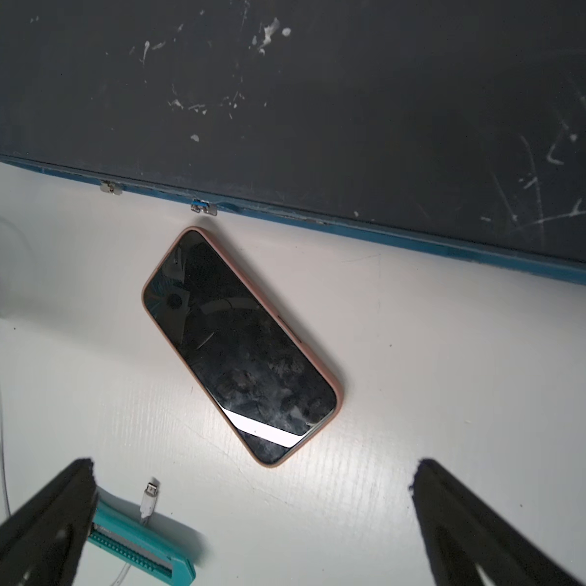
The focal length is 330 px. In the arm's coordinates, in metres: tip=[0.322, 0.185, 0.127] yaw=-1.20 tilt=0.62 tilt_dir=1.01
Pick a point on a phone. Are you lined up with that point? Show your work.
Phone: at (271, 387)
Going straight down, the gripper lands at: (326, 385)
Gap right in the picture ≈ -0.035 m
Gap up in the picture ≈ -0.005 m
Picture right, in the arm's axes = (cos(yaw), sin(yaw)) = (cos(-1.20), sin(-1.20)) = (0.362, -0.932)
Picture up, in the arm's axes = (-sin(yaw), cos(yaw)) = (0.932, 0.362)
Move = gap right × picture right + gap up × picture up = -0.035 × (0.362, -0.932) + (-0.005) × (0.932, 0.362) = (-0.017, 0.031) m
New position = tip + move = (0.322, 0.185) + (-0.017, 0.031) = (0.305, 0.216) m
Distance to move = √((-0.017)² + 0.031²) = 0.035 m
Lined up (within 0.02 m)? 0.035 ≥ 0.02, so no
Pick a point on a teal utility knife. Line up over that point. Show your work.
Teal utility knife: at (118, 533)
Going straight down, the gripper lands at: (326, 385)
Gap right in the picture ≈ -0.166 m
Gap up in the picture ≈ -0.128 m
Picture right, in the arm's axes = (cos(yaw), sin(yaw)) = (cos(-1.20), sin(-1.20)) = (0.362, -0.932)
Picture up, in the arm's axes = (-sin(yaw), cos(yaw)) = (0.932, 0.362)
Move = gap right × picture right + gap up × picture up = -0.166 × (0.362, -0.932) + (-0.128) × (0.932, 0.362) = (-0.179, 0.108) m
New position = tip + move = (0.322, 0.185) + (-0.179, 0.108) = (0.143, 0.293) m
Distance to move = √((-0.179)² + 0.108²) = 0.209 m
Already lined up (within 0.02 m)? 0.209 ≥ 0.02, so no
